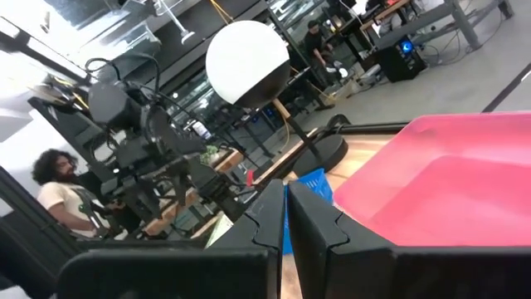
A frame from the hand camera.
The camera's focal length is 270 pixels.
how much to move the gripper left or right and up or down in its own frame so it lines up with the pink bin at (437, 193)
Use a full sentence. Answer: To line the gripper up with the pink bin at (437, 193) in its own frame, it should move 215 millimetres to the right and 122 millimetres down.
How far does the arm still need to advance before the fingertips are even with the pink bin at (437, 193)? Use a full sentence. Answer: In the gripper's forward direction, the gap from the tips to the pink bin at (437, 193) measures 211 millimetres.
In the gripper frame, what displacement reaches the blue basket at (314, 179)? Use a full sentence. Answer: In the end effector's own frame, reaching the blue basket at (314, 179) takes a move of 85 millimetres to the right, 186 millimetres down and 375 millimetres forward.
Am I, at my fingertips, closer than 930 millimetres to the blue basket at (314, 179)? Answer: yes
